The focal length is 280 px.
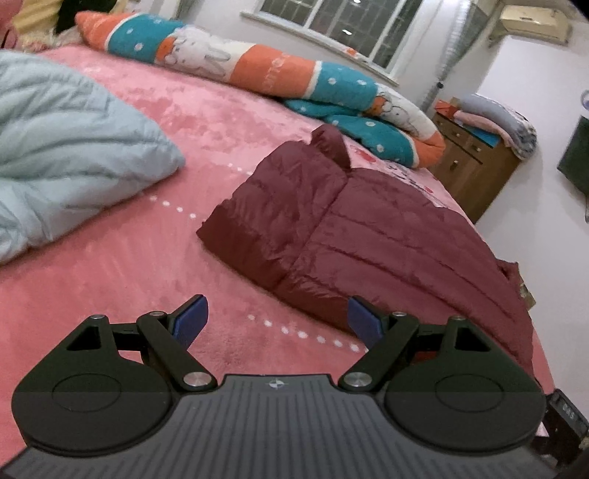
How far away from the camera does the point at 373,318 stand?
0.337 feet

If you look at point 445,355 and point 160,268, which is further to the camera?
point 160,268

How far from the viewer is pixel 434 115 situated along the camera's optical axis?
173.2 cm

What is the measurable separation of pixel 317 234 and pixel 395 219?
0.092 meters

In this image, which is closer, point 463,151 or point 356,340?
point 356,340

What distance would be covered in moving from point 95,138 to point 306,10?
2.249 meters

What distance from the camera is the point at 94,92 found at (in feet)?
0.623

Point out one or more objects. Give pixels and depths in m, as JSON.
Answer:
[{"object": "pink bed cover", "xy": [129, 280], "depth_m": 0.174}, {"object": "wooden cabinet", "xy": [475, 170], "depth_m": 1.275}]

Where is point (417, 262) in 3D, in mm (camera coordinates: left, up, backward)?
(-124, -27, -227)

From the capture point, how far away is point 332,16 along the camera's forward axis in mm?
1638

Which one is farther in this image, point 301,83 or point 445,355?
point 301,83

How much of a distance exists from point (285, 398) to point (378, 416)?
2.1 centimetres

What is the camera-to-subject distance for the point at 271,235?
208 millimetres

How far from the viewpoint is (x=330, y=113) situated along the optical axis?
0.737 metres

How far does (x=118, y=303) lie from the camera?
0.157 meters

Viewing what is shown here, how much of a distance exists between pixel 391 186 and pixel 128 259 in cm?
29.3

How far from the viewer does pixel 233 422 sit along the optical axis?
4.5cm

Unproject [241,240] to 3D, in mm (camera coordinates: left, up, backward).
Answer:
(30, -5, -201)
